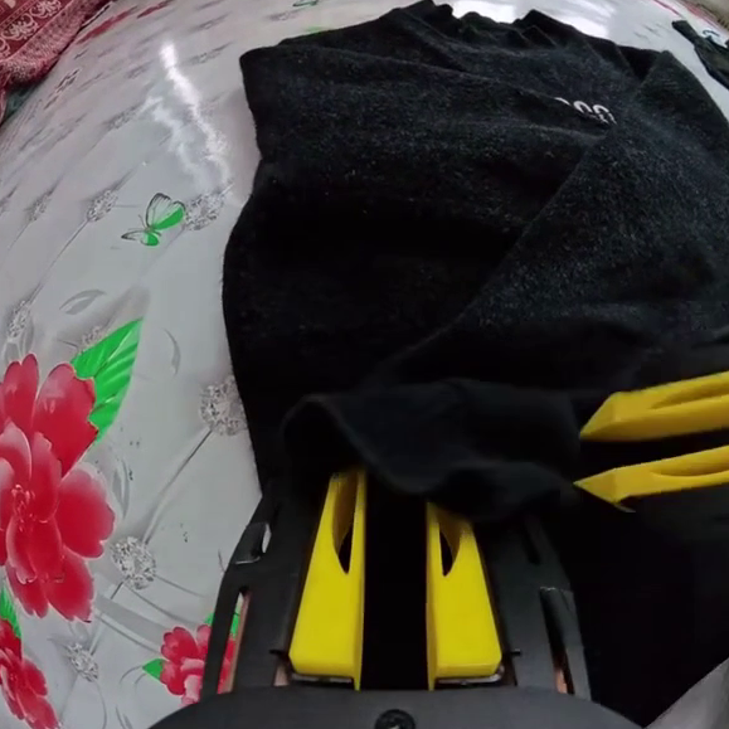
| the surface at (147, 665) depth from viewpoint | 13.1 centimetres |
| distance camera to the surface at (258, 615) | 6.0 centimetres |
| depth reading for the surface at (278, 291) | 15.6 centimetres |
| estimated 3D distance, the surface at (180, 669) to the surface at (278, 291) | 20.5 centimetres |
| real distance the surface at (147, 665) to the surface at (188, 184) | 29.9 centimetres |
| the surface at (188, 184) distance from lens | 21.5 centimetres |
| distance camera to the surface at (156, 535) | 15.3 centimetres |
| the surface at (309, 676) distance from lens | 5.0 centimetres |
